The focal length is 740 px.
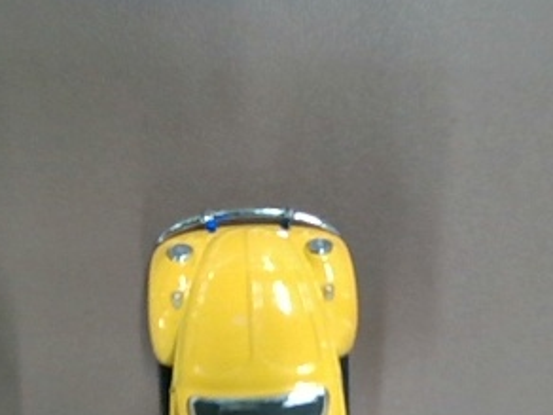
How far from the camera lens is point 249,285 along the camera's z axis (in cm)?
15.8

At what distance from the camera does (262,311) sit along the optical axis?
0.16 m

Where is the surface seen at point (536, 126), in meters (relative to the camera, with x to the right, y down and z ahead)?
(0.064, -0.020, 0.184)

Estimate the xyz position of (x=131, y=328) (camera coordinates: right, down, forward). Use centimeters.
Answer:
(-3.6, 3.0, 18.1)

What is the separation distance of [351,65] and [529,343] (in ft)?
0.28

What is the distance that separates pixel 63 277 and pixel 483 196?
106 millimetres

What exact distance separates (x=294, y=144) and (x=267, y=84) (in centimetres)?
1.5

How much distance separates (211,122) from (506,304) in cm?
8.7

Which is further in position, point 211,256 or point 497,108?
point 497,108

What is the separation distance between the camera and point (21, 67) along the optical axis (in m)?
0.17

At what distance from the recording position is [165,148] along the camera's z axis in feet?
0.59

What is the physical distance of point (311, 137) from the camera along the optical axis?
18.1 cm

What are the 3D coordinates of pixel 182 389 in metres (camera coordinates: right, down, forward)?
(-0.021, 0.040, 0.157)

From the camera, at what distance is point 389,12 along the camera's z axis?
180 mm

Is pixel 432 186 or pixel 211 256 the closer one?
pixel 211 256

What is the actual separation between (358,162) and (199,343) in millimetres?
60

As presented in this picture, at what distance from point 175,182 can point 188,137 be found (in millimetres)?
11

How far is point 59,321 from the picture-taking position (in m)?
0.18

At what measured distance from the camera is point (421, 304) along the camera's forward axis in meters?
0.18

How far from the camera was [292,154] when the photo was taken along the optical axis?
0.18m

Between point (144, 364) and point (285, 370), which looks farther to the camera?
point (144, 364)
